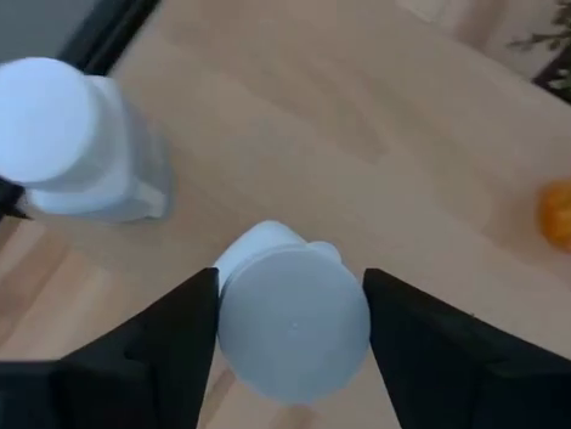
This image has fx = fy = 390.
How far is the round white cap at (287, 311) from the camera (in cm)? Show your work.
Actual size ≈ 3.8 cm
Opposite edges: (260, 256), (328, 392)
Size in pixels = sqrt((328 - 260)^2 + (392 - 256)^2) = 152 px
Depth = focal length * actual size / size in pixels = 390 * 3.8 / 152 = 9.8 cm
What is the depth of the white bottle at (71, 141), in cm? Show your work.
Actual size ≈ 4.6 cm
Opposite edges: (61, 213), (81, 72)
Size in pixels = sqrt((81 - 61)^2 + (213 - 72)^2) = 142 px
Depth = focal length * actual size / size in pixels = 390 * 4.6 / 142 = 12.6 cm
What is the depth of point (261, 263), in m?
0.099
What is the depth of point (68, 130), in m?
0.116
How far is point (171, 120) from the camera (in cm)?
20.0
